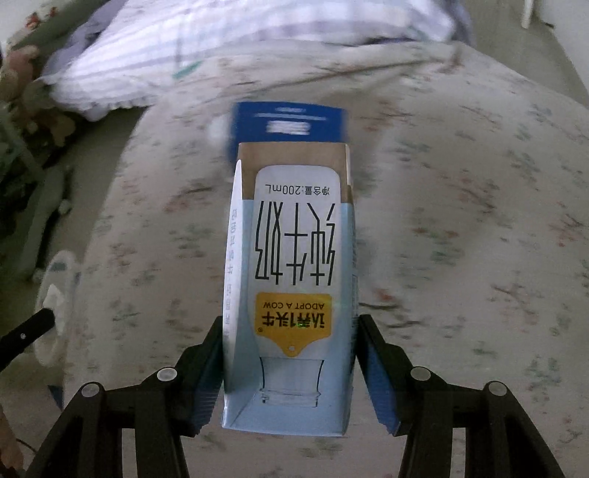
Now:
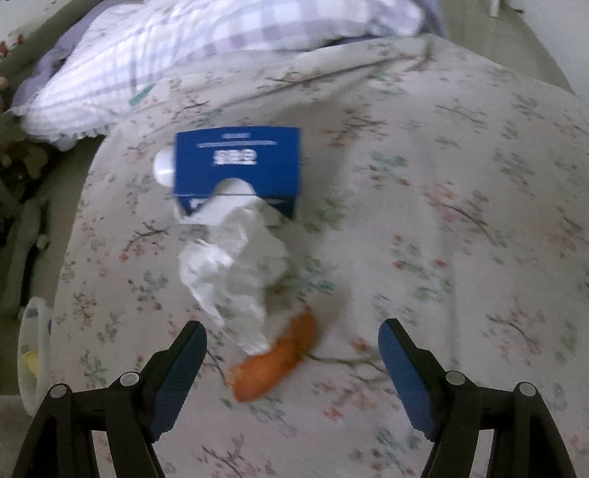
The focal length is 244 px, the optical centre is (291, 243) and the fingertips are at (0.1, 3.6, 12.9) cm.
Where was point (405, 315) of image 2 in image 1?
[422, 272]
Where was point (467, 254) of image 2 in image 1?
[477, 230]
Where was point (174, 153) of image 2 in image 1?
[228, 120]
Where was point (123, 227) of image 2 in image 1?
[167, 185]
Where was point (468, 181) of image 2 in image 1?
[482, 171]
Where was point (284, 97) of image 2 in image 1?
[328, 84]
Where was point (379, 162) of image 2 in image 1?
[406, 147]
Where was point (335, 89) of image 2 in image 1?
[372, 82]
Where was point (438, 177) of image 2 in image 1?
[456, 164]
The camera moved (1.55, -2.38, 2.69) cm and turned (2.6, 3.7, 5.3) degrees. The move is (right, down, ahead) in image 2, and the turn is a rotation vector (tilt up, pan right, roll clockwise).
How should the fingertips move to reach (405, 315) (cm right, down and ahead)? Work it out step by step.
In image 1: (422, 272)
Lens distortion: too large to triangulate
Estimated depth ≈ 13.6 cm
Right of the camera ≈ 7.2 cm
Down from the camera ≈ 4.5 cm
Offset = (right, down, depth) - fingertips = (7.2, 4.5, 13.6) - (0.1, 3.6, 12.9) = (7.1, 0.9, 0.7) cm
Between the fingers? no
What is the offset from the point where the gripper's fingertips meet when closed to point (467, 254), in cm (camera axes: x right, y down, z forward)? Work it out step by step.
In image 1: (477, 230)
Lens distortion: too large to triangulate
Estimated depth ≈ 13.7 cm
Right of the camera ≈ 12.2 cm
Down from the camera ≈ 0.8 cm
Offset = (right, down, depth) - fingertips = (12.2, 0.8, 13.7) - (0.1, 3.6, 12.9) = (12.1, -2.8, 0.8) cm
Between the fingers? no
